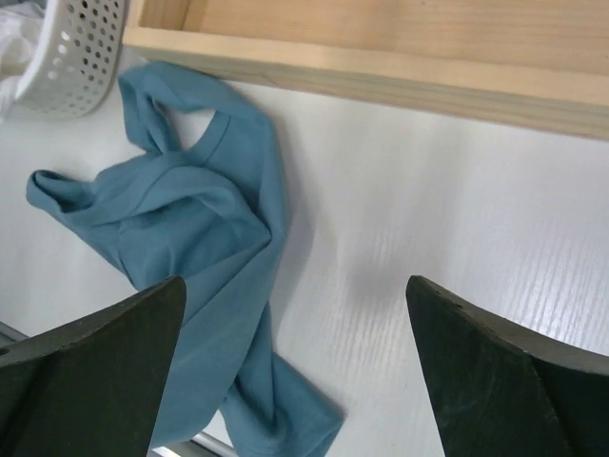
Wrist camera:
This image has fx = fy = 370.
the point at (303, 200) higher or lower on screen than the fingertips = higher
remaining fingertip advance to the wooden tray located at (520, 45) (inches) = 7
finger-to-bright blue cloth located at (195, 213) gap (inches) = 7
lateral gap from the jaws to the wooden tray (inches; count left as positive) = -6
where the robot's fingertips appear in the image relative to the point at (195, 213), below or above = below
